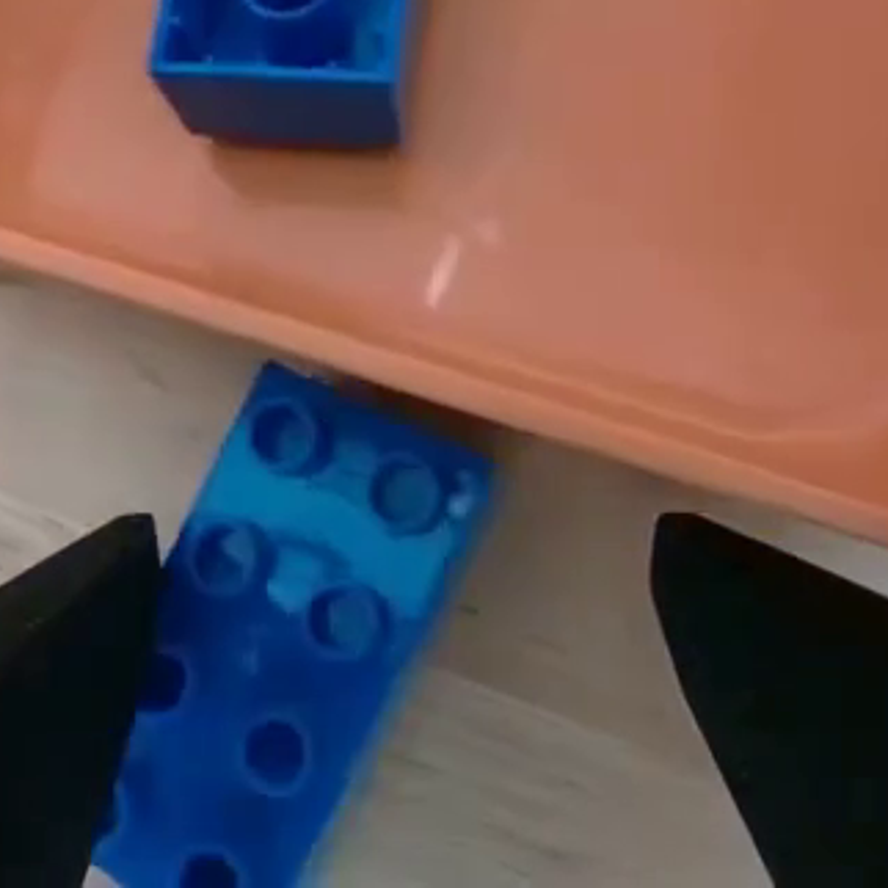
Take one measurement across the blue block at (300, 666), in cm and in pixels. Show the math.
Actual size ≈ 2.8 cm
Edges: (161, 600), (388, 708)
Size in the image = √((388 - 161)² + (708 - 600)²) = 251 px
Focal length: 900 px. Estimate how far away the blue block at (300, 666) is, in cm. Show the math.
Depth = focal length · actual size / size in the image = 900 · 2.8 / 251 = 10.0 cm
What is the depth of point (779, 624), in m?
0.081
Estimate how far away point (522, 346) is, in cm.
11.6
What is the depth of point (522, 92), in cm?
12.2
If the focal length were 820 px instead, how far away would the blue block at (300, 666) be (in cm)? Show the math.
Depth = focal length · actual size / size in the image = 820 · 2.8 / 251 = 9.1 cm
